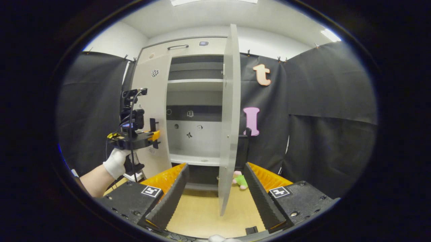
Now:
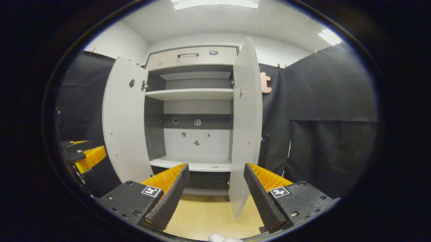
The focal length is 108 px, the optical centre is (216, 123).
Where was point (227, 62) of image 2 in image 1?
[217, 52]
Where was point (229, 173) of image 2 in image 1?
[218, 168]
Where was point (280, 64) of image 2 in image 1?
[281, 57]
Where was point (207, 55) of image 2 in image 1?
[197, 46]
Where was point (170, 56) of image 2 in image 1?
[160, 49]
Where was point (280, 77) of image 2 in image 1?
[281, 70]
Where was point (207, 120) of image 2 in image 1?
[200, 111]
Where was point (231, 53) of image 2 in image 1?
[222, 44]
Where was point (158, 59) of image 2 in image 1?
[149, 53]
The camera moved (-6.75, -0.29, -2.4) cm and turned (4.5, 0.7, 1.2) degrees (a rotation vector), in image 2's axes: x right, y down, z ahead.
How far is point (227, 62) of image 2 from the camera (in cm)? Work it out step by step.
In image 1: (217, 52)
Lens distortion: too large to triangulate
Estimated depth ~ 49.1 cm
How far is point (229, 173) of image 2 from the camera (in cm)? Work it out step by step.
In image 1: (218, 168)
Lens distortion: too large to triangulate
Estimated depth ~ 67.2 cm
